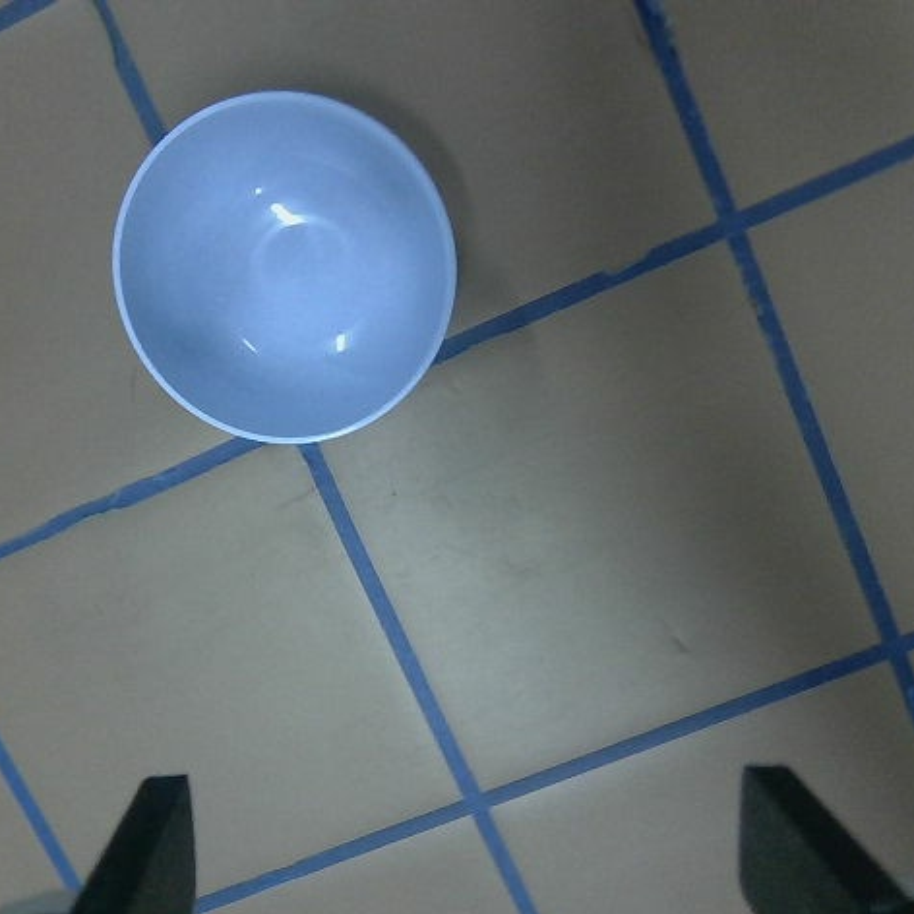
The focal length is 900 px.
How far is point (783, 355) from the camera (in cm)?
45.3
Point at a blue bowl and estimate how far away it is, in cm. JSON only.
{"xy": [283, 241], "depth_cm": 44.8}
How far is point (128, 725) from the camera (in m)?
0.508
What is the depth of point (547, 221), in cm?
44.8
